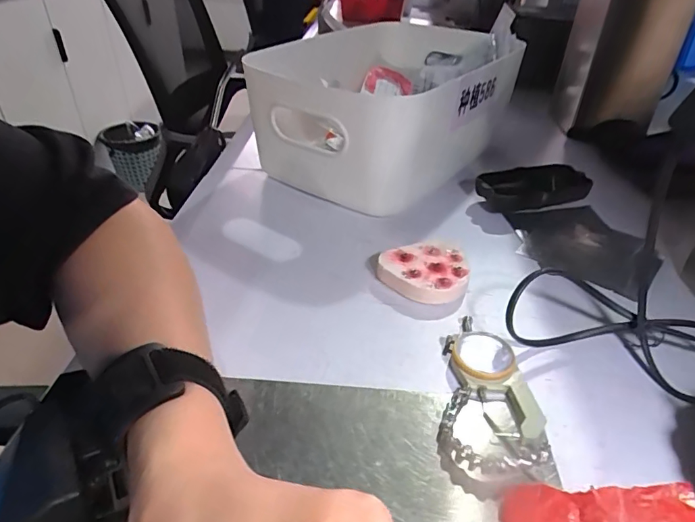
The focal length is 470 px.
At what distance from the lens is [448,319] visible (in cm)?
33.9

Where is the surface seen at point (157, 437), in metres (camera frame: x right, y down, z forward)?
(-0.075, 0.069, 0.185)

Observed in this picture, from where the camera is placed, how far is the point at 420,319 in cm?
33.9

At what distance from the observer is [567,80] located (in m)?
0.82

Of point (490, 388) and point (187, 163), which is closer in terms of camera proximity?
point (490, 388)

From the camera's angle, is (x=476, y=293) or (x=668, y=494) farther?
(x=476, y=293)

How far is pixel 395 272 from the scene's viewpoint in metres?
0.36

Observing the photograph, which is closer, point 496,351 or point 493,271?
point 496,351

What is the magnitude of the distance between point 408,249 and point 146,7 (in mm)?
2424

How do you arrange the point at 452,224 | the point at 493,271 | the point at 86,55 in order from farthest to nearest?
1. the point at 86,55
2. the point at 452,224
3. the point at 493,271

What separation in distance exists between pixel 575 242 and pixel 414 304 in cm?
18.2

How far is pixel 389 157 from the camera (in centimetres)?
41.9

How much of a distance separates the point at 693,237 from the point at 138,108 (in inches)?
79.71

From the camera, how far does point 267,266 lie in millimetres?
386

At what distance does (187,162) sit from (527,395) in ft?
3.03

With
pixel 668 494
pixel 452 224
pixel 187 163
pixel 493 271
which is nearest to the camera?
pixel 668 494

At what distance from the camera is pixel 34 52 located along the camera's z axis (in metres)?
1.84

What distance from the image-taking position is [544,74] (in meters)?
0.79

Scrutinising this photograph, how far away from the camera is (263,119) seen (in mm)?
455

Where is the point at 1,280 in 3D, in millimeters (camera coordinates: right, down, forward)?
(-220, 13, 300)

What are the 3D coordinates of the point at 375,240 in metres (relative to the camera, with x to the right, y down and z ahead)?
(0.025, -0.019, 0.424)

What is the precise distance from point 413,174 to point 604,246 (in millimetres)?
182

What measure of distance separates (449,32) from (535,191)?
0.911 ft
